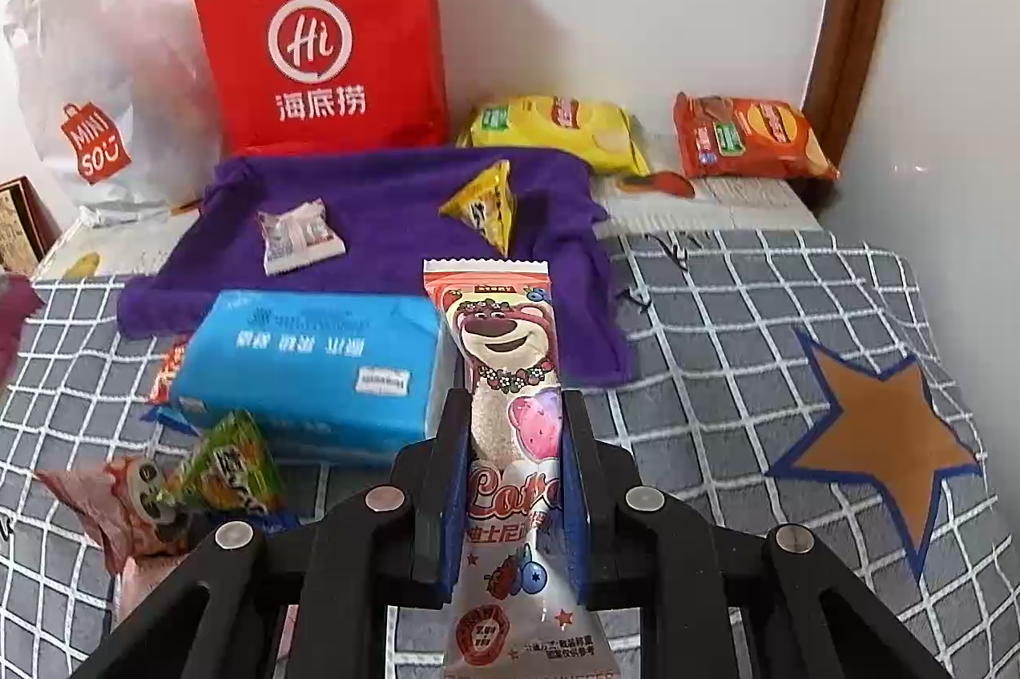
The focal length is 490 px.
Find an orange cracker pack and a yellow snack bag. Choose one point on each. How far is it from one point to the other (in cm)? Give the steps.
Orange cracker pack: at (725, 137), depth ≈ 48.6 cm
Yellow snack bag: at (586, 130), depth ≈ 48.3 cm
Difference across the image ≈ 15.5 cm
Depth difference = 48.6 - 48.3 = 0.3 cm
Total distance = √(difference across the image² + depth difference²) = √(15.5² + 0.3²) = 15.5 cm
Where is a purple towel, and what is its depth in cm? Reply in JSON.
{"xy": [382, 198], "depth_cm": 44.1}
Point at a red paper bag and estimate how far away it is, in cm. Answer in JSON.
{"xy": [320, 14], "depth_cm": 36.8}
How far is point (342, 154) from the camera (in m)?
0.455
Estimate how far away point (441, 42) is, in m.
0.461
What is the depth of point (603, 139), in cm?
48.0
